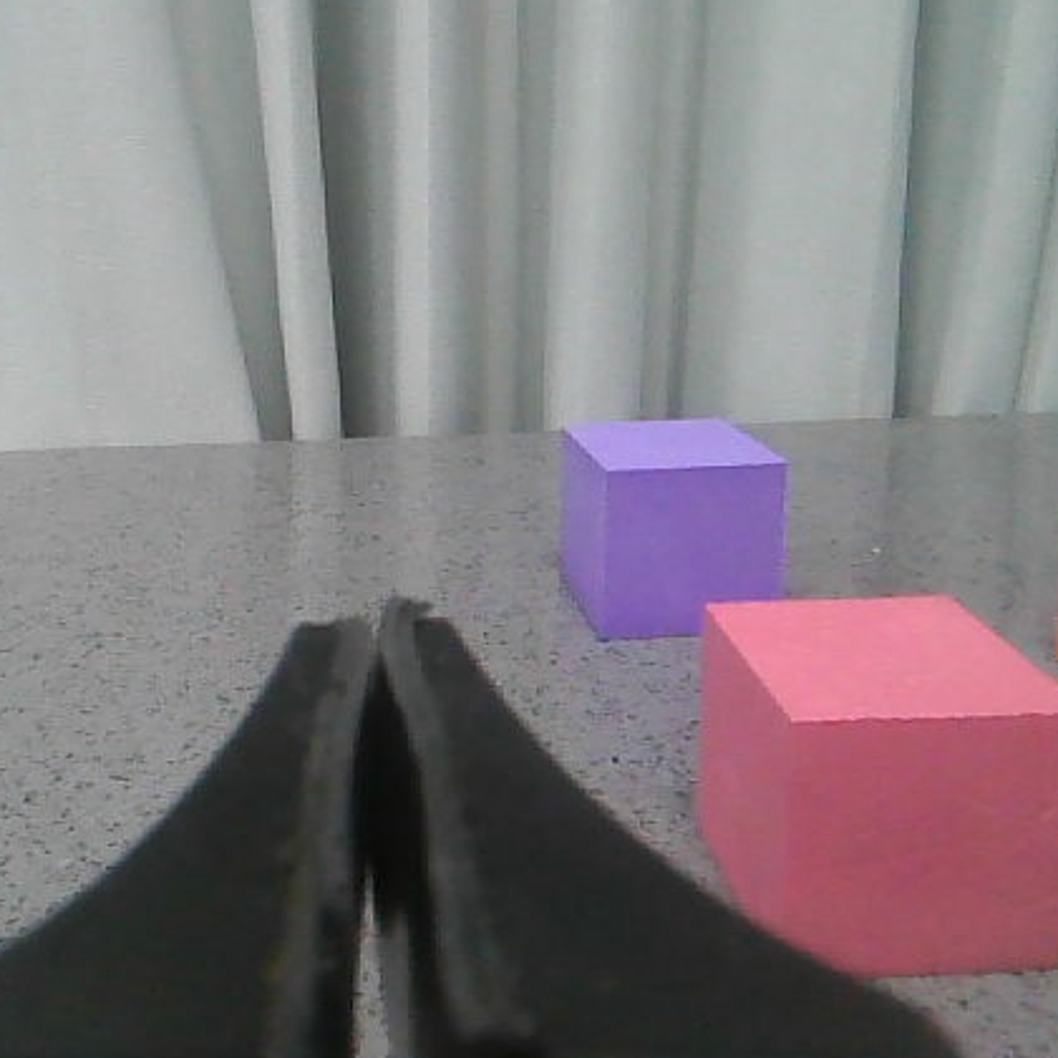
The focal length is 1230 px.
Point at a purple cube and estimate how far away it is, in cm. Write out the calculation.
Position in the image: (673, 522)
Edges: (562, 531), (783, 525)
Apparent size = √((783 - 562)² + (531 - 525)²) = 221 px
True size ≈ 8.0 cm
Depth = focal length × true size / apparent size = 1230 × 8.0 / 221 = 44.5 cm
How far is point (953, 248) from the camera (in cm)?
68.2
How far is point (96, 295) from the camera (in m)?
0.655
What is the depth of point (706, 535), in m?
0.409
